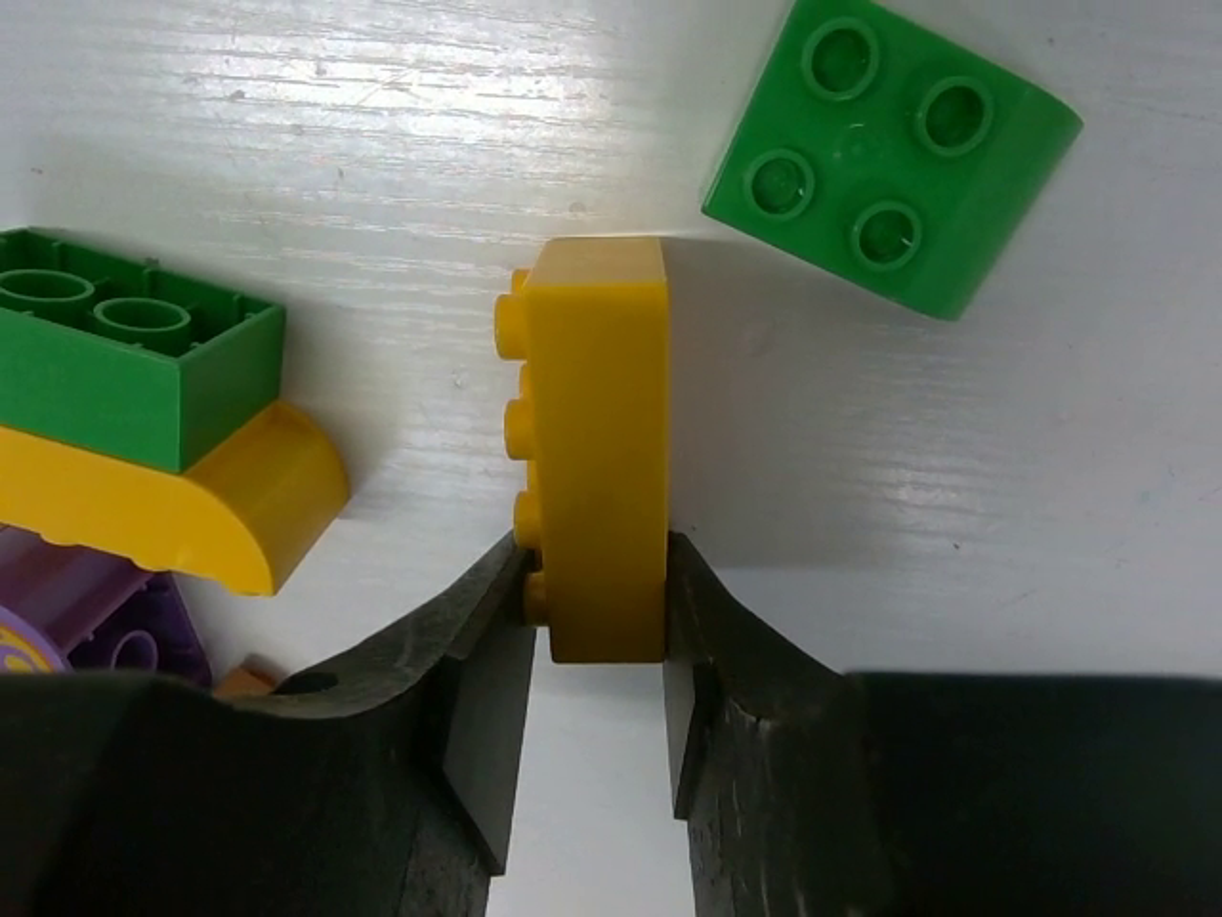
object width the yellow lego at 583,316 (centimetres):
2.4
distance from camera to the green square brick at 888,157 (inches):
3.9
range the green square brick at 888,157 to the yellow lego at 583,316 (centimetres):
4.6
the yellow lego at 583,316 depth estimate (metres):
0.098
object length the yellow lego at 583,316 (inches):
2.7
